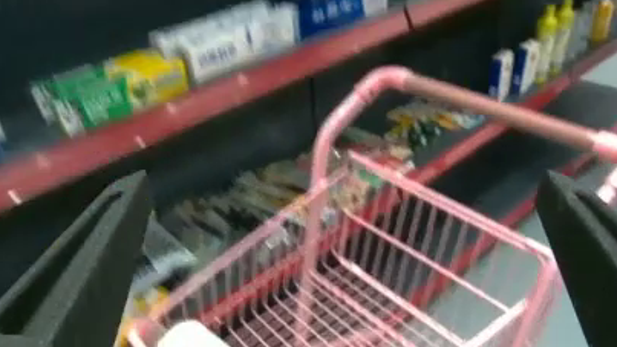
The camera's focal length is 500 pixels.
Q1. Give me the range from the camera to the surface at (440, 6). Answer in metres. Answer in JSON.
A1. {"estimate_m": 1.020}

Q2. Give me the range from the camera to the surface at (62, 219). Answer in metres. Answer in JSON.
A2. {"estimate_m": 0.973}

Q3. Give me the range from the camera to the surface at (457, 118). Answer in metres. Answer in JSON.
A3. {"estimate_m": 1.364}

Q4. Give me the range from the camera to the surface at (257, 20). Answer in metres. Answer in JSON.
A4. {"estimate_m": 0.795}

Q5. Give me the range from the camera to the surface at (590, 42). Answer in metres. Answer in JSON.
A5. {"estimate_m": 1.704}

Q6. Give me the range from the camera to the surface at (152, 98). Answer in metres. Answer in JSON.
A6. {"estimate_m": 0.710}

